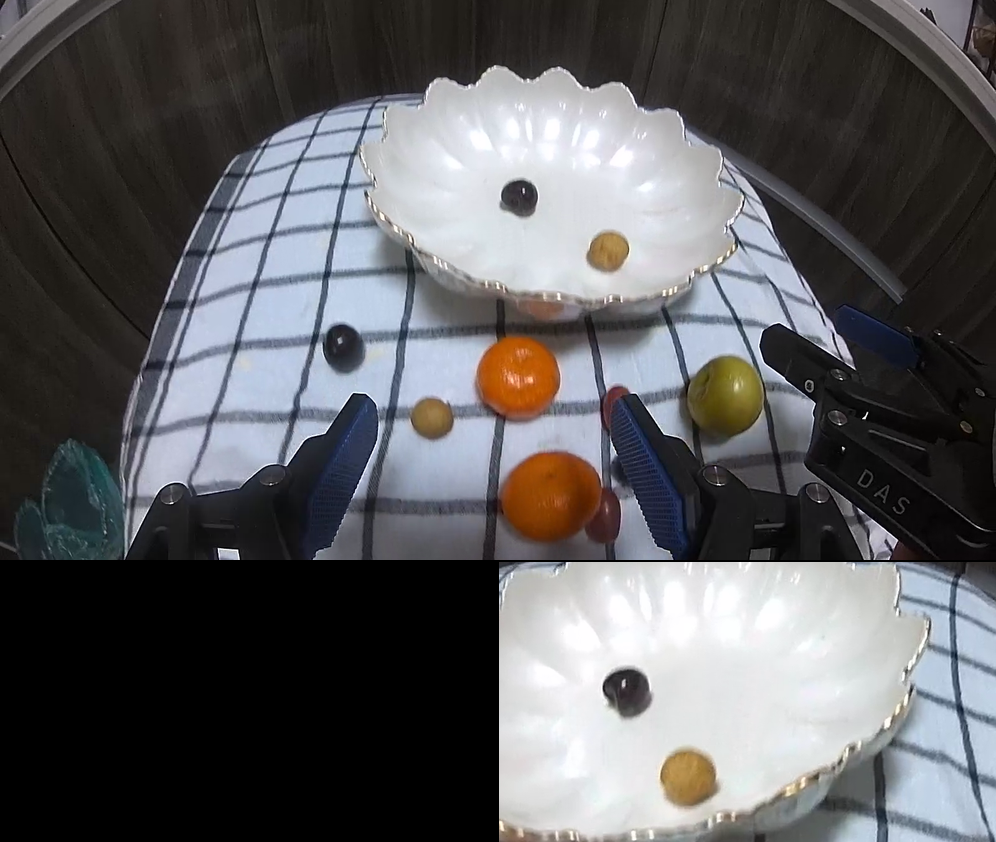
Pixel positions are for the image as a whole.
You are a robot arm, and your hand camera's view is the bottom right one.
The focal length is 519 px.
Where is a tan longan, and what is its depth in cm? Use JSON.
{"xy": [686, 779], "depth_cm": 24.6}
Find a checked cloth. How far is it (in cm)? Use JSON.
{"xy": [993, 776], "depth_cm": 26.7}
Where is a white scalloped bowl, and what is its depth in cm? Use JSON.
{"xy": [514, 693], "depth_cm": 29.5}
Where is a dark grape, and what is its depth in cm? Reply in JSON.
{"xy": [626, 691], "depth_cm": 28.6}
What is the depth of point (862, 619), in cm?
30.2
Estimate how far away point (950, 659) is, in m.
0.334
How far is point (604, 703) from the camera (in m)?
0.307
